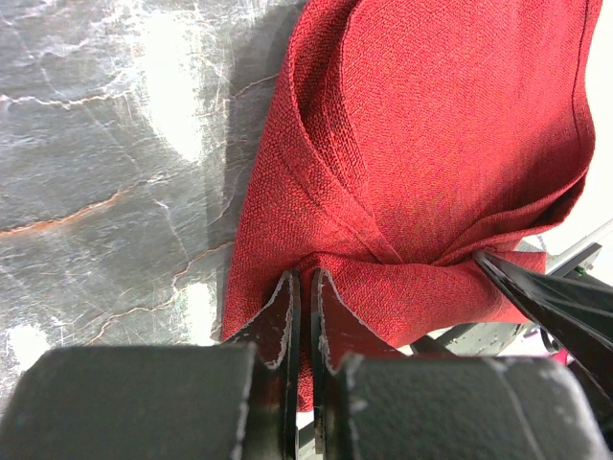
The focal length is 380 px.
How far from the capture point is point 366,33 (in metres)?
0.12

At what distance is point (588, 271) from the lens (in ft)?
1.82

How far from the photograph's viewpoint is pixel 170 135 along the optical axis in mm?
99

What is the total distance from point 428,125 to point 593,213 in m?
0.39

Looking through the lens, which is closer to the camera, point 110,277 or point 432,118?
point 110,277

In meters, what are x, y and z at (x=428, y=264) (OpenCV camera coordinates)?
(0.066, 0.019, 0.211)

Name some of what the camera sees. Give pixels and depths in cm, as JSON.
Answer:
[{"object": "napkin", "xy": [431, 144], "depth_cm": 16.9}]

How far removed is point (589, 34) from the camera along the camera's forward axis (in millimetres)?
205

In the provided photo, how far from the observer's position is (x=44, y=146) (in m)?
0.08

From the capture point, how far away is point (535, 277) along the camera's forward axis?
20.5 cm

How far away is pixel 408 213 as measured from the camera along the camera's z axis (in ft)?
0.59

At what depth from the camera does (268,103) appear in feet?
0.37

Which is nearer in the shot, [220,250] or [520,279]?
[220,250]

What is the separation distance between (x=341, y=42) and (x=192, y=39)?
0.156 ft

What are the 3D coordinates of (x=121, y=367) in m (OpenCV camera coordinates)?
(-0.017, 0.012, 0.033)

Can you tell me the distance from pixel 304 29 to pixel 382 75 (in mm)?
41

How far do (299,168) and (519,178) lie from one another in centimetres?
17.7

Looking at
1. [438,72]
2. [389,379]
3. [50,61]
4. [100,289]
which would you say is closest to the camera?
[389,379]
